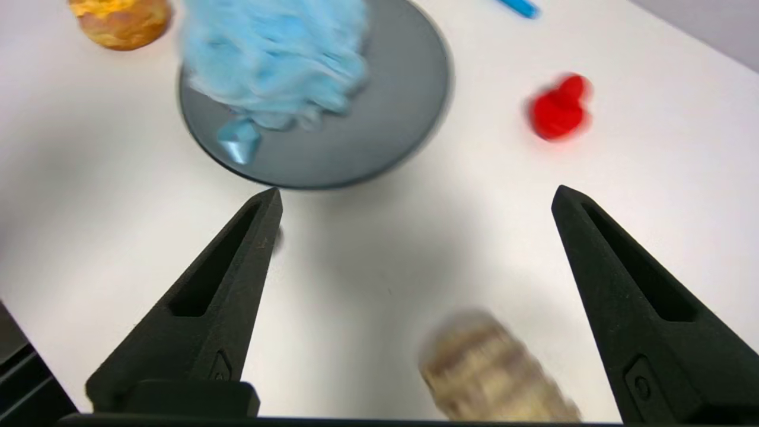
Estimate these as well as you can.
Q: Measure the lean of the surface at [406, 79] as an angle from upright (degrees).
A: 72°
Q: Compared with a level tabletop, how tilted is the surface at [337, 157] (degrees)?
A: 13°
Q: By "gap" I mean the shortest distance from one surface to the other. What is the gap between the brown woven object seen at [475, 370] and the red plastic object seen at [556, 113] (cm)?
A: 16.8 centimeters
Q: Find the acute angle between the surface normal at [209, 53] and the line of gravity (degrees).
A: 40°
